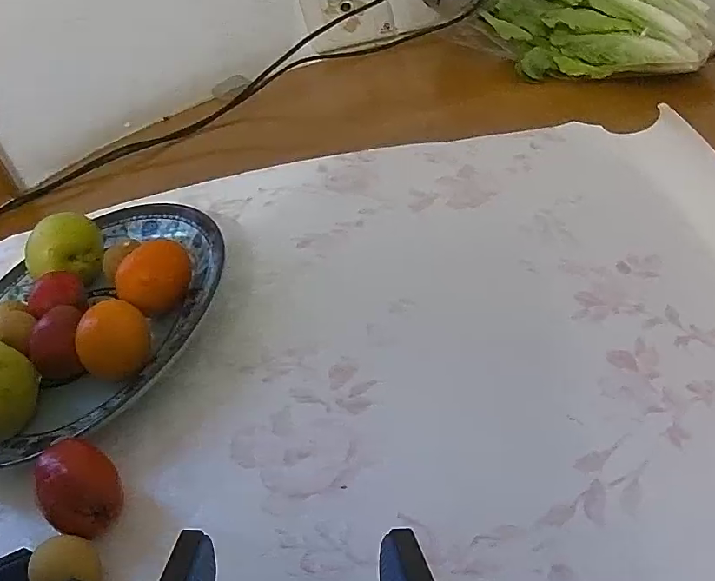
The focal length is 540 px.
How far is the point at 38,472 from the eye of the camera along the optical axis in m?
0.150

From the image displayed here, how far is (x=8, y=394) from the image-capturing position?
7.02 inches

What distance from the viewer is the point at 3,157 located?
446 mm

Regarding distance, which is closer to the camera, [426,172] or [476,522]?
[476,522]

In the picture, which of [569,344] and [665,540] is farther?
[569,344]

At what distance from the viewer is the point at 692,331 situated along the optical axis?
17.2cm

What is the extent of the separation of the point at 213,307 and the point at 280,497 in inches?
4.19

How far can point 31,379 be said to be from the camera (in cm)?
19.1

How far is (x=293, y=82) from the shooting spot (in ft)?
1.592

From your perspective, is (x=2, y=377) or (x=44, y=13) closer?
(x=2, y=377)

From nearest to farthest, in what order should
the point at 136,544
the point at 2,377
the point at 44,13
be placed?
the point at 136,544 → the point at 2,377 → the point at 44,13

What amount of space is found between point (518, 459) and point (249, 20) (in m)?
0.486

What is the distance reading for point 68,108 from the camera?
45.6cm

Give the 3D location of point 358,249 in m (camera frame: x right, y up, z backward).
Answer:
(0.001, 0.019, -0.247)

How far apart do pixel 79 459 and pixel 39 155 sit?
0.437 m

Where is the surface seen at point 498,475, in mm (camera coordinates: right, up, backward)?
(43, -54, -150)

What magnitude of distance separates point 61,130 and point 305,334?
41.4 centimetres

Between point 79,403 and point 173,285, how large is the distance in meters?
0.065

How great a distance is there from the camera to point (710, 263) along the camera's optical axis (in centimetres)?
19.6

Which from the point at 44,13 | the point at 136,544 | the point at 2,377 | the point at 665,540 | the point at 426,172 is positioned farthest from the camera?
the point at 44,13

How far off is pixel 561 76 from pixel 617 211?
216mm

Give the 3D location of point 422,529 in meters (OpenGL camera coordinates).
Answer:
(0.020, -0.067, -0.142)

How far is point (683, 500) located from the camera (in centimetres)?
12.9
